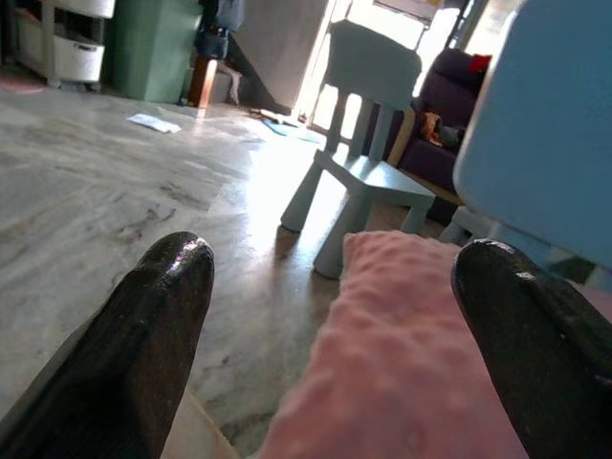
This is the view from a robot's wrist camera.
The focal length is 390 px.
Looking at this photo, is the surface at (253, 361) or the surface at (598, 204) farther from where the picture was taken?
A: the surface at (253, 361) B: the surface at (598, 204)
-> A
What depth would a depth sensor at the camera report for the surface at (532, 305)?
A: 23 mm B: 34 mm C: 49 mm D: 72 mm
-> D
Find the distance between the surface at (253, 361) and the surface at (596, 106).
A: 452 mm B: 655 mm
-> B
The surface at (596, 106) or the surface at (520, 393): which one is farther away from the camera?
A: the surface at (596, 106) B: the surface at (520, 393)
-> A
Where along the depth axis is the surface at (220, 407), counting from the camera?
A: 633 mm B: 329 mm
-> A
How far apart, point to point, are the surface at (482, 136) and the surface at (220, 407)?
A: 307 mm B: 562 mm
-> B
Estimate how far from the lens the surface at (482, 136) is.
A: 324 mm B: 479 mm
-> A
